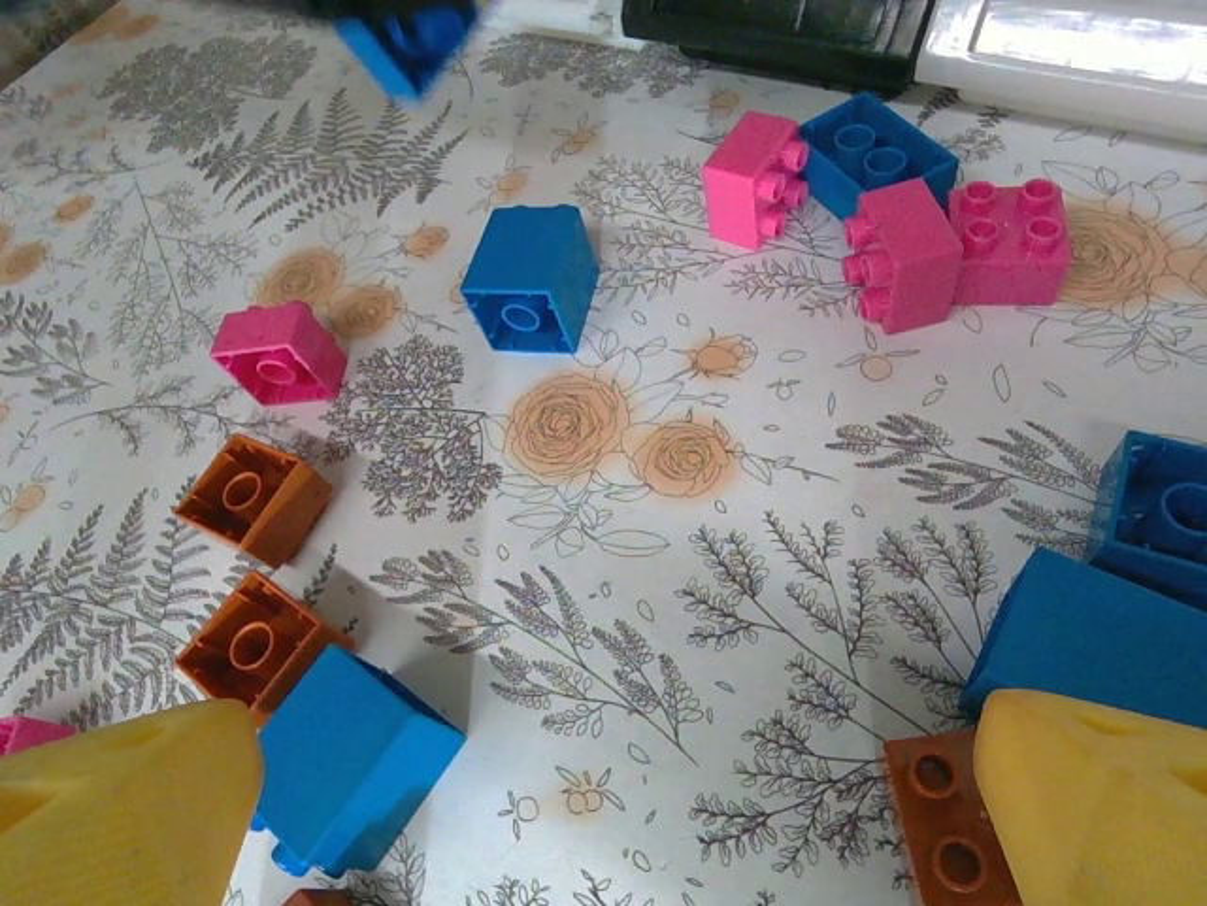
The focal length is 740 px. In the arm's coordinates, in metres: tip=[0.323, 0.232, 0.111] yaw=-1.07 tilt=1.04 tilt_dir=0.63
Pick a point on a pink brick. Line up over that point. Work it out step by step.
Pink brick: at (751, 174)
Spot straight below the gripper: (706, 826)
Gap right in the image: about 0.035 m
Gap up in the image: about 0.180 m
Image right, in the arm's axes = (cos(yaw), sin(yaw)) = (cos(-1.07), sin(-1.07)) = (0.480, -0.877)
Image up, in the arm's axes = (-sin(yaw), cos(yaw)) = (0.877, 0.480)
Move = gap right * image right + gap up * image up = 0.035 * (0.480, -0.877) + 0.180 * (0.877, 0.480) = (0.175, 0.056) m
New position = tip + move = (0.323, 0.232) + (0.175, 0.056) = (0.498, 0.288) m
Length of the move = sqrt(0.175^2 + 0.056^2) = 0.184 m
Already lined up (within 0.02 m)? 0.184 >= 0.02, so no
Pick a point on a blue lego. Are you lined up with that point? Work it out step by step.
Blue lego: at (359, 750)
Spot straight below the gripper: (706, 826)
Gap right in the image: about -0.074 m
Gap up in the image: about 0.014 m
Image right, in the arm's axes = (cos(yaw), sin(yaw)) = (cos(-1.07), sin(-1.07)) = (0.480, -0.877)
Image up, in the arm's axes = (-sin(yaw), cos(yaw)) = (0.877, 0.480)
Move = gap right * image right + gap up * image up = -0.074 * (0.480, -0.877) + 0.014 * (0.877, 0.480) = (-0.023, 0.072) m
New position = tip + move = (0.323, 0.232) + (-0.023, 0.072) = (0.300, 0.304) m
Length of the move = sqrt((-0.023)^2 + 0.072^2) = 0.076 m
Lined up (within 0.02 m)? 0.076 >= 0.02, so no
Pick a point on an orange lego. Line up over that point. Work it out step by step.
Orange lego: at (257, 499)
Spot straight below the gripper: (706, 826)
Gap right in the image: about -0.126 m
Gap up in the image: about 0.092 m
Image right, in the arm's axes = (cos(yaw), sin(yaw)) = (cos(-1.07), sin(-1.07)) = (0.480, -0.877)
Image up, in the arm's axes = (-sin(yaw), cos(yaw)) = (0.877, 0.480)
Move = gap right * image right + gap up * image up = -0.126 * (0.480, -0.877) + 0.092 * (0.877, 0.480) = (0.020, 0.155) m
New position = tip + move = (0.323, 0.232) + (0.020, 0.155) = (0.343, 0.387) m
Length of the move = sqrt(0.020^2 + 0.155^2) = 0.156 m
Already lined up (within 0.02 m)? 0.156 >= 0.02, so no
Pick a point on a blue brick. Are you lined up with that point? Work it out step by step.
Blue brick: at (534, 272)
Spot straight below the gripper: (706, 826)
Gap right in the image: about -0.036 m
Gap up in the image: about 0.154 m
Image right, in the arm's axes = (cos(yaw), sin(yaw)) = (cos(-1.07), sin(-1.07)) = (0.480, -0.877)
Image up, in the arm's axes = (-sin(yaw), cos(yaw)) = (0.877, 0.480)
Move = gap right * image right + gap up * image up = -0.036 * (0.480, -0.877) + 0.154 * (0.877, 0.480) = (0.118, 0.105) m
New position = tip + move = (0.323, 0.232) + (0.118, 0.105) = (0.441, 0.337) m
Length of the move = sqrt(0.118^2 + 0.105^2) = 0.158 m
Lined up (within 0.02 m)? 0.158 >= 0.02, so no
